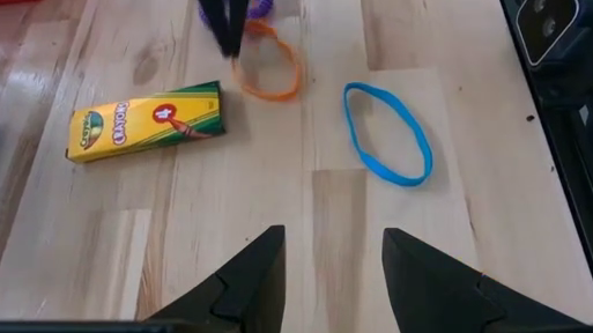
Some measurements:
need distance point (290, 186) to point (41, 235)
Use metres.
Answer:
approximately 0.151 metres
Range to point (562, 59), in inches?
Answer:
approximately 8.0 inches
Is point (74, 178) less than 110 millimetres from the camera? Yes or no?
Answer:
no
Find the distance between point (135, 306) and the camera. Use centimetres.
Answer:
approximately 19.3 centimetres
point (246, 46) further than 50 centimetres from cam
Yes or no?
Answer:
no
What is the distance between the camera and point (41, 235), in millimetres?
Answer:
approximately 219 millimetres
